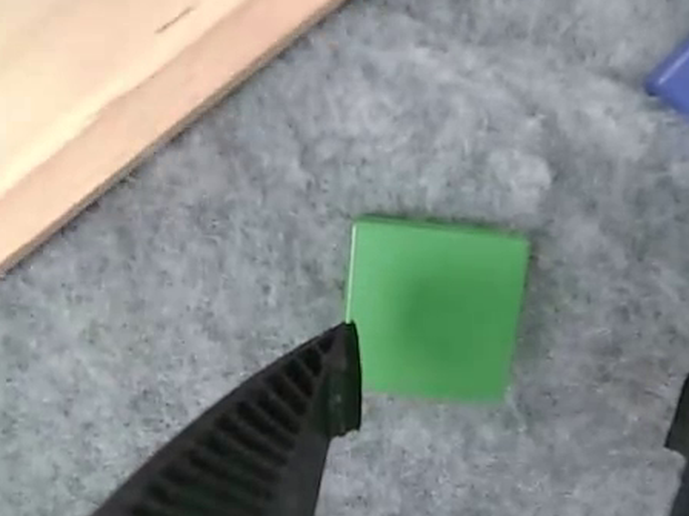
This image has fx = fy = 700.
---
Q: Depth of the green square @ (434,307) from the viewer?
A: approx. 14.3 cm
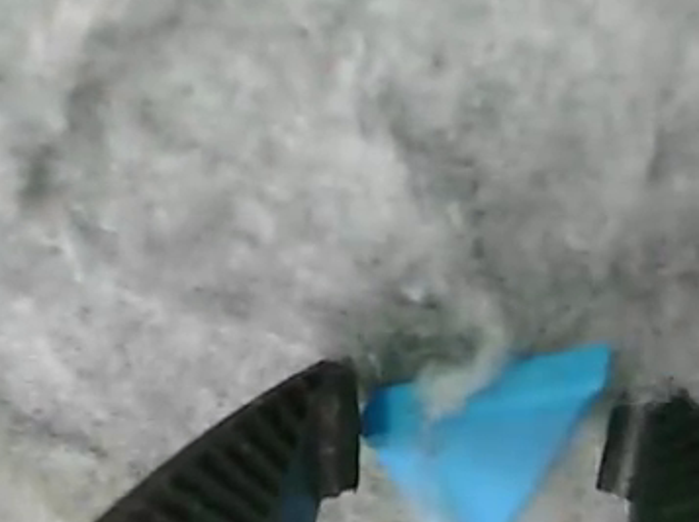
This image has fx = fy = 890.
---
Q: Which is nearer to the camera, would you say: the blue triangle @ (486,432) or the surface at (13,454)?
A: the blue triangle @ (486,432)
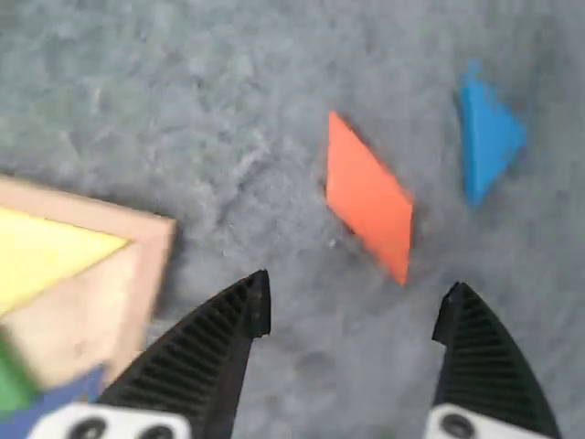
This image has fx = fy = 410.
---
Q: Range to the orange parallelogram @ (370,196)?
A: approx. 17.1 cm
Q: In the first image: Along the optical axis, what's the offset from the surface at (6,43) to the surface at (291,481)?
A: approx. -4.2 cm
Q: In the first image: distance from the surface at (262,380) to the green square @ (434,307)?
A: approx. 4.6 cm
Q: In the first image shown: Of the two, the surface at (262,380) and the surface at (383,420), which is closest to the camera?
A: the surface at (262,380)
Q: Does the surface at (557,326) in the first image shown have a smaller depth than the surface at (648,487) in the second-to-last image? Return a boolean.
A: false
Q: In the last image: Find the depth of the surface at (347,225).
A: approx. 17.3 cm
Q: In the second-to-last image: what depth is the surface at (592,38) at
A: approx. 9.8 cm
